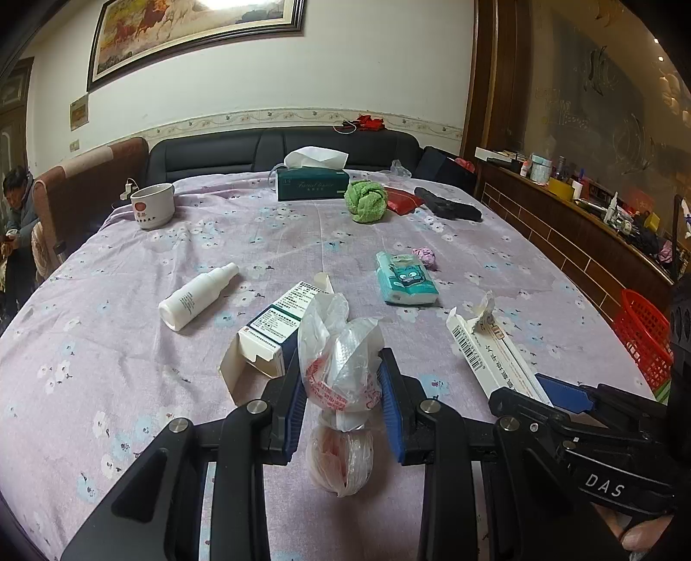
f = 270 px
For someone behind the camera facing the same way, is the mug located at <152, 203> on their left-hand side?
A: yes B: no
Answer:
A
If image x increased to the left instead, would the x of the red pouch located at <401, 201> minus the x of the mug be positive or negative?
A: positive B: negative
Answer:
B
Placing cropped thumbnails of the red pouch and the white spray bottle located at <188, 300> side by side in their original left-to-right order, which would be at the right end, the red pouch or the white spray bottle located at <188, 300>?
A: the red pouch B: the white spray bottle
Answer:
A
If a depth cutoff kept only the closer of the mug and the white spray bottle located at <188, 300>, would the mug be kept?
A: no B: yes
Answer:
A
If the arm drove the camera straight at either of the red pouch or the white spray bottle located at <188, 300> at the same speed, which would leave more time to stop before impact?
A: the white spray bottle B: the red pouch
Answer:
B
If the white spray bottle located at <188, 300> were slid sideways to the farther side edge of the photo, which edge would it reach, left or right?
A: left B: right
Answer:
B
